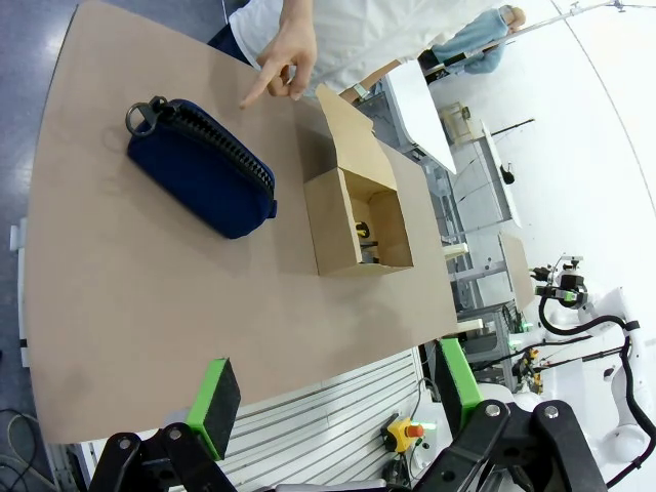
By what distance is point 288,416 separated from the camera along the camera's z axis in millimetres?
691

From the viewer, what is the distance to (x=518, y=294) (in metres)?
2.445

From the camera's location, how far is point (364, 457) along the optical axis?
84.3 cm

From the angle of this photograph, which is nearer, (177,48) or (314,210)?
(177,48)

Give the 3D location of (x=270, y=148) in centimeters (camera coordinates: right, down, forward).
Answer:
(-10.6, -18.7, 65.1)

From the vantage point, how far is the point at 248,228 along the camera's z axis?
0.501 m

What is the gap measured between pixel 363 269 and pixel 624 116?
14.214 ft

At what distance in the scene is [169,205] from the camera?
0.455m

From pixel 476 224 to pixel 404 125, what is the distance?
3.037 metres

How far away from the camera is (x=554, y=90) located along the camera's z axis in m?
3.536

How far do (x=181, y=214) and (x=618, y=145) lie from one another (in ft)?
14.695

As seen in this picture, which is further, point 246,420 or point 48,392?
point 246,420

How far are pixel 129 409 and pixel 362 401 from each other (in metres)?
0.665

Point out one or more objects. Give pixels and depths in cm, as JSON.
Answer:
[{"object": "brown cardboard box", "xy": [331, 229], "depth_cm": 66.5}, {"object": "navy-blue pouch", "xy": [205, 169], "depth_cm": 44.2}]

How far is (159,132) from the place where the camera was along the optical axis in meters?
0.401

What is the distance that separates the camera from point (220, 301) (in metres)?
0.486

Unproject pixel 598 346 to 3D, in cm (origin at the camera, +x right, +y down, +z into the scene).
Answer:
(253.9, 90.0, 277.6)

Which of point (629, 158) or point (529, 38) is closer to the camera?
point (629, 158)
